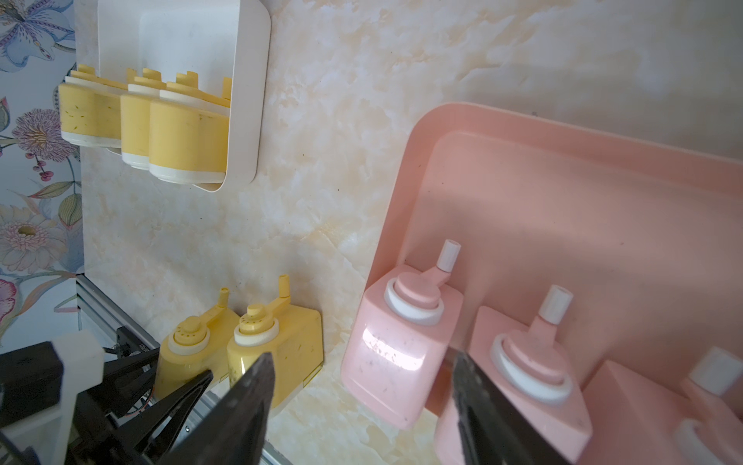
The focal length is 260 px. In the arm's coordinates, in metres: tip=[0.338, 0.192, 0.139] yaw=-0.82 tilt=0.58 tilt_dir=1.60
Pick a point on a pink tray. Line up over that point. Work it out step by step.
Pink tray: pixel (607, 215)
Going straight down, the gripper lands at: (407, 315)
Offset right in the image ≈ 0.101 m
Offset up in the image ≈ 0.049 m
Image right, in the arm's axes = (cos(yaw), sin(yaw)) = (cos(-0.82), sin(-0.82)) = (0.682, -0.731)
Image up, in the arm's axes = (-sin(yaw), cos(yaw)) = (0.731, 0.682)
Move = offset right × image right + offset up × image up = 0.101 × (0.682, -0.731) + 0.049 × (0.731, 0.682) = (0.105, -0.040) m
New position = tip + move = (0.338, 0.192) + (0.105, -0.040) = (0.443, 0.152) m
Distance to move = √(0.105² + (-0.040)²) = 0.112 m
Lined up before moving (within 0.02 m)? 0.112 ≥ 0.02, so no
